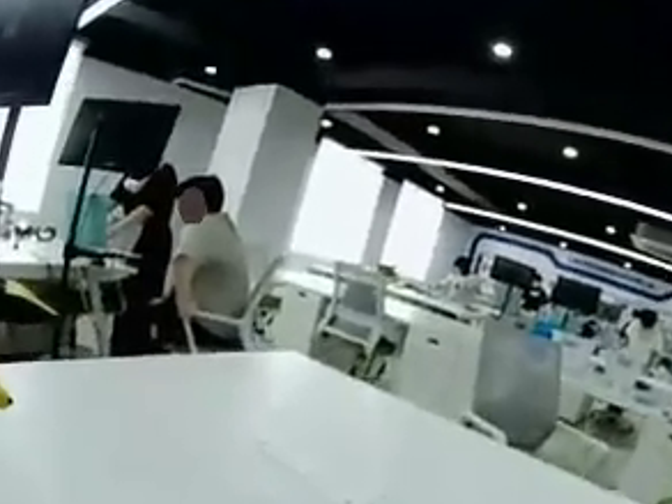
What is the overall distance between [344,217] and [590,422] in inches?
147.24

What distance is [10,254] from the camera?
2064 millimetres

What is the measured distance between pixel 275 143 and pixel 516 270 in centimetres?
294.5

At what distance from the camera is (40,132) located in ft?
11.555

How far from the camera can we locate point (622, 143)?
3.731 metres

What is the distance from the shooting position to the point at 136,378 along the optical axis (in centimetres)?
93.0

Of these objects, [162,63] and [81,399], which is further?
[162,63]

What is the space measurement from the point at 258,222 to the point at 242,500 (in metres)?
3.920

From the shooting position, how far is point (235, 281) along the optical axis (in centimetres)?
232.7

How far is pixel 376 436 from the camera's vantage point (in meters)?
0.949

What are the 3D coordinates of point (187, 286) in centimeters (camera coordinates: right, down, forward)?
(-67.3, 13.3, 213.9)

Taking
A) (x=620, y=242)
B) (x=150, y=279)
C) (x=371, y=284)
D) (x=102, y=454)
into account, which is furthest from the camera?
(x=620, y=242)

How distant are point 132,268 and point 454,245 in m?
4.104

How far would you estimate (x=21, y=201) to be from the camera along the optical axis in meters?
3.446

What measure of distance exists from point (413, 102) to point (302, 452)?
405.6 centimetres

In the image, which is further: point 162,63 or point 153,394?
point 162,63

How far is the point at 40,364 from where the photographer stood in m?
0.860

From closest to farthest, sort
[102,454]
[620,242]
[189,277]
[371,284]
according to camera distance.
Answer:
1. [102,454]
2. [189,277]
3. [371,284]
4. [620,242]

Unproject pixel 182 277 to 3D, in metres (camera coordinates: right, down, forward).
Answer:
(-0.692, 0.090, 2.133)

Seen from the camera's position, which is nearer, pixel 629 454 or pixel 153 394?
pixel 153 394

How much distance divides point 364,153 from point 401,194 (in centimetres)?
66.0

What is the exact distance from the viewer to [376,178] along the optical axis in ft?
19.514

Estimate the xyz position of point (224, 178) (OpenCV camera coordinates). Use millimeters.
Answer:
(-1021, -710, 4391)
